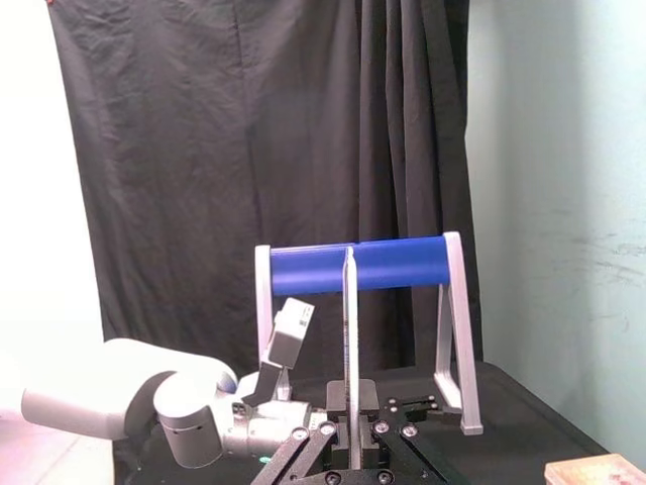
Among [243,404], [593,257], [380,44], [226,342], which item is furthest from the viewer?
[226,342]

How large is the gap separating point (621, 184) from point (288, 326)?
2.530 feet

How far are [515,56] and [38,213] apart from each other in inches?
65.23

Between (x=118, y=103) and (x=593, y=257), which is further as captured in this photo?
(x=118, y=103)

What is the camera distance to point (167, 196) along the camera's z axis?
4.505 feet

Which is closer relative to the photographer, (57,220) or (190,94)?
(190,94)

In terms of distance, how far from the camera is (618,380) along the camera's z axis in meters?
0.81

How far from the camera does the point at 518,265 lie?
1137 mm

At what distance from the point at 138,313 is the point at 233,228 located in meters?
0.50

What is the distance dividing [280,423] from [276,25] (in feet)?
3.93

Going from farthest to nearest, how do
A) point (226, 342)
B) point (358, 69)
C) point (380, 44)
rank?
1. point (226, 342)
2. point (358, 69)
3. point (380, 44)

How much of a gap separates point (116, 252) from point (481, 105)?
4.442 ft

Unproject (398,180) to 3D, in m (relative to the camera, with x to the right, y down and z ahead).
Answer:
(0.184, -0.177, 1.026)

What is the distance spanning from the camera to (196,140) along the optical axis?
1319mm

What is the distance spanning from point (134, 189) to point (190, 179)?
0.755ft

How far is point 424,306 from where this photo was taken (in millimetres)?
970

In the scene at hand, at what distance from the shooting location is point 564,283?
0.95 meters

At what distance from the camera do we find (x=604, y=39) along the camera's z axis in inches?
30.12

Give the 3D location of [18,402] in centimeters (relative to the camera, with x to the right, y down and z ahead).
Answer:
(-30.0, 15.0, 38.4)

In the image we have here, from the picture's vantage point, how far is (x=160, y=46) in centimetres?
131.8

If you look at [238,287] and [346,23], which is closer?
[346,23]

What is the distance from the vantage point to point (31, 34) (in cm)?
140.6

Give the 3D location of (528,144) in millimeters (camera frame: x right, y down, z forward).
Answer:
(526, -271, 1031)
